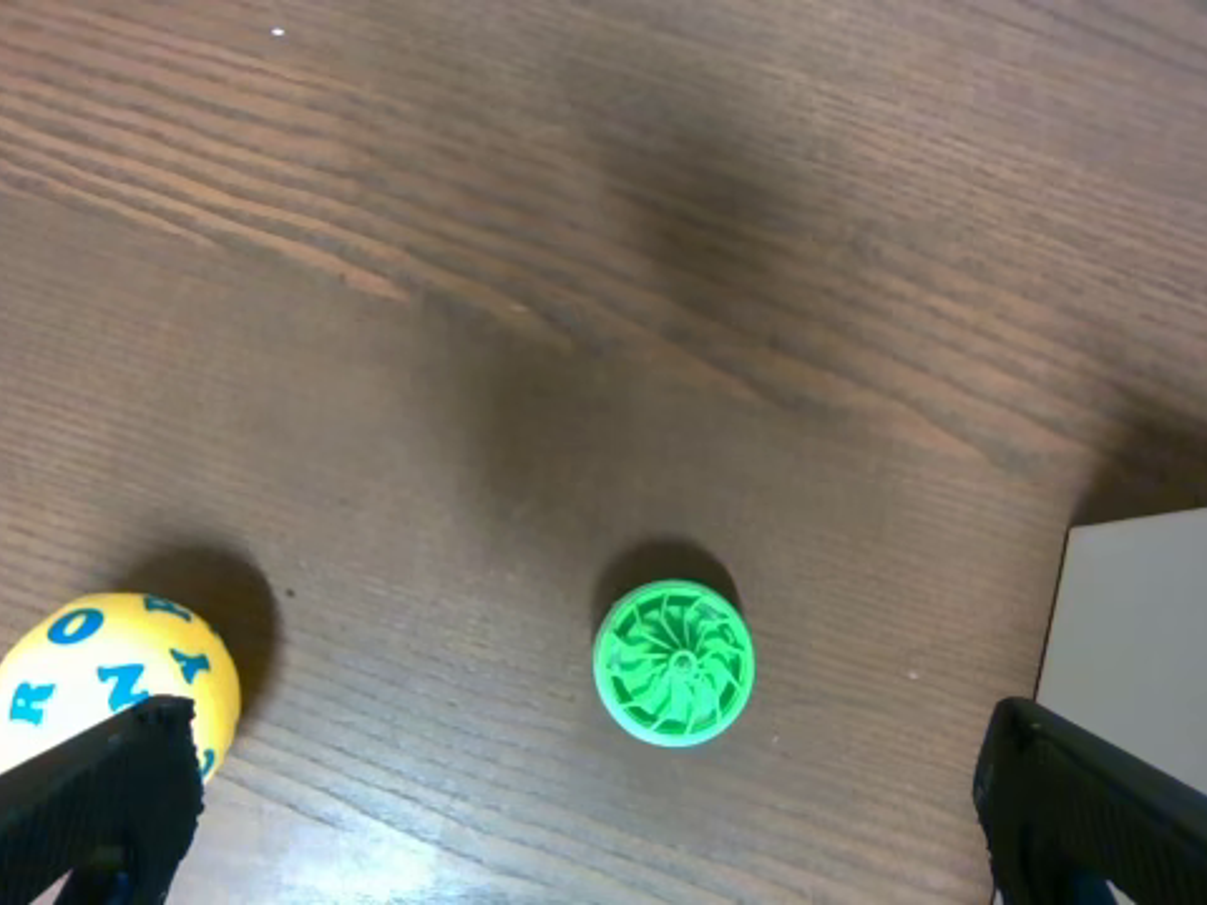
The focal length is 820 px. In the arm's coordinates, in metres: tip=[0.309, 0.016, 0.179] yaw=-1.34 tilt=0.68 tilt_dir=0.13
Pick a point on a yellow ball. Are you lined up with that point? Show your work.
Yellow ball: at (121, 649)
Going straight down, the gripper lands at: (527, 670)
Error right in the picture ≈ -0.111 m
Error up in the picture ≈ 0.007 m
Picture right, in the arm's axes = (cos(yaw), sin(yaw)) = (cos(-1.34), sin(-1.34)) = (0.229, -0.973)
Picture up, in the arm's axes = (-sin(yaw), cos(yaw)) = (0.973, 0.229)
Move = error right · picture right + error up · picture up = -0.111 · (0.229, -0.973) + 0.007 · (0.973, 0.229) = (-0.019, 0.110) m
Goal = tip + move = (0.309, 0.016) + (-0.019, 0.110) = (0.290, 0.126) m
Distance to move = √((-0.019)² + 0.110²) = 0.112 m
Lined up (within 0.02 m)? 0.112 ≥ 0.02, so no
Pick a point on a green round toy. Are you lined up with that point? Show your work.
Green round toy: at (675, 654)
Going straight down, the gripper lands at: (527, 670)
Error right in the picture ≈ 0.046 m
Error up in the picture ≈ 0.007 m
Picture right, in the arm's axes = (cos(yaw), sin(yaw)) = (cos(-1.34), sin(-1.34)) = (0.229, -0.973)
Picture up, in the arm's axes = (-sin(yaw), cos(yaw)) = (0.973, 0.229)
Move = error right · picture right + error up · picture up = 0.046 · (0.229, -0.973) + 0.007 · (0.973, 0.229) = (0.017, -0.043) m
Goal = tip + move = (0.309, 0.016) + (0.017, -0.043) = (0.326, -0.027) m
Distance to move = √(0.017² + (-0.043)²) = 0.046 m
Lined up (within 0.02 m)? 0.046 ≥ 0.02, so no
